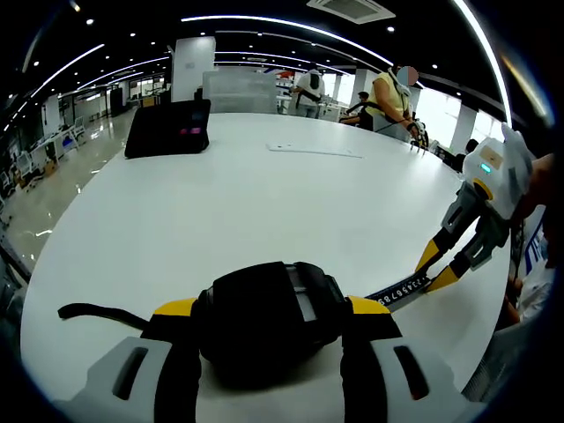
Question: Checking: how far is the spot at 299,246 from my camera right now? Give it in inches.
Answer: The camera is 8.6 in from the spot at 299,246.

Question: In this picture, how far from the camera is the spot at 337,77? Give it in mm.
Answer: Depth: 5292 mm.

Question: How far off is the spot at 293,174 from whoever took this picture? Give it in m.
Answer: Close to 0.365 m.

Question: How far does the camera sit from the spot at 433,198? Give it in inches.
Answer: I'd say 16.1 in.

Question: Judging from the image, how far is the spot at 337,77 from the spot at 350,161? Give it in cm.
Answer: Somewhere around 719.2 cm.

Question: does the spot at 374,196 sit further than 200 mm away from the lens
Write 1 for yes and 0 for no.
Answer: 1

